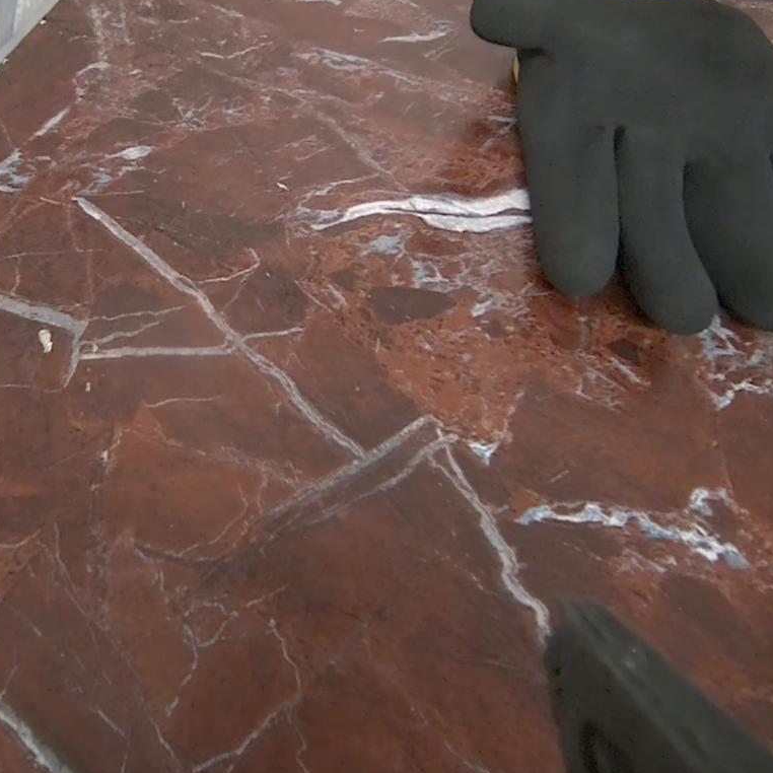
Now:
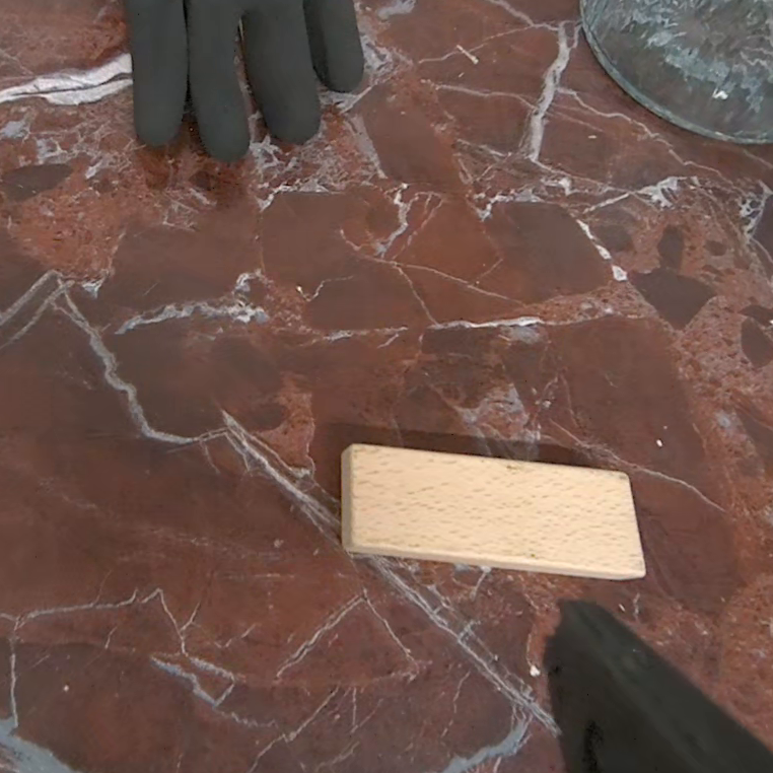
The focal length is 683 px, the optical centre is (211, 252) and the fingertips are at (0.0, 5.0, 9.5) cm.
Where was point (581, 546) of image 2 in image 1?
out of view
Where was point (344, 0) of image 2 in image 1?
out of view
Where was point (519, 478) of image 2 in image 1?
out of view
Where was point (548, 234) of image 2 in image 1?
out of view
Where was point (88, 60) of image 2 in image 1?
[473, 188]
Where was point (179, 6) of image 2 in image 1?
[608, 143]
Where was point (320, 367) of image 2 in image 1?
out of view
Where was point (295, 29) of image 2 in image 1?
[765, 193]
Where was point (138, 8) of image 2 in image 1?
[541, 142]
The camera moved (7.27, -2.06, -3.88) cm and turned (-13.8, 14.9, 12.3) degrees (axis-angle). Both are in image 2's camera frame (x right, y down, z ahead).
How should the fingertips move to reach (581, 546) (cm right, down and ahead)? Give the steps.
In image 1: out of view, so can't triangulate
Estimated depth ≈ 20.8 cm
Right of the camera ≈ 11.3 cm
Down from the camera ≈ 8.4 cm
Offset = (right, down, depth) − fingertips = (11.3, 8.4, 20.8) − (0.0, 5.0, 9.5) = (11.3, 3.4, 11.3) cm
Would the fingertips close on that exact spot? no
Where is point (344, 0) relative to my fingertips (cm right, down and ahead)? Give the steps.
In image 1: out of view, so can't triangulate
Estimated depth ≈ 29.8 cm
Right of the camera ≈ 5.8 cm
Down from the camera ≈ -10.3 cm
Offset = (right, down, depth) − fingertips = (5.8, -10.3, 29.8) − (0.0, 5.0, 9.5) = (5.8, -15.3, 20.3) cm
Would the fingertips close on that exact spot? no
